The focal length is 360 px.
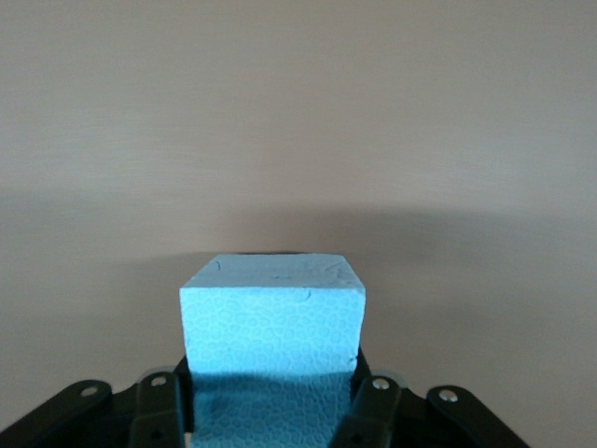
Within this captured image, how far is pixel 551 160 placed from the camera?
196 millimetres

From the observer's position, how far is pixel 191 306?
0.121 metres

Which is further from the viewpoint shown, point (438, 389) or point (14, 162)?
point (14, 162)

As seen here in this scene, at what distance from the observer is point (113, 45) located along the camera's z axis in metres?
0.172

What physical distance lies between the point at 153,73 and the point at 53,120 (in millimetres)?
53

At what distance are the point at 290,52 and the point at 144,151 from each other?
0.287ft

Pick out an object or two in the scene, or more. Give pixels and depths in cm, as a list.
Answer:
- block (270, 313): 12.2 cm

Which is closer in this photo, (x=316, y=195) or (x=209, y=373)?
(x=209, y=373)

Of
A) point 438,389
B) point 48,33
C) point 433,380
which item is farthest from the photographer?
point 433,380

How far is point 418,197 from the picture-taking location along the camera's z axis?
0.628 ft

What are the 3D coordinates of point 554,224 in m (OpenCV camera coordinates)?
(0.141, -0.002, 0.200)

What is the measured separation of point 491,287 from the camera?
199 millimetres

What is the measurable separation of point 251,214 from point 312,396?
0.301ft

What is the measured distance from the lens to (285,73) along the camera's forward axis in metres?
0.180

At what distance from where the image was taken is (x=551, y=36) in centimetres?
19.1

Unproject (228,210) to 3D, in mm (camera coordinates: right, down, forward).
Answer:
(-37, -9, 183)

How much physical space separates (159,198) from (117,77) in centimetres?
6.1

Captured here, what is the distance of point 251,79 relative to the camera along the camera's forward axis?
0.179 metres
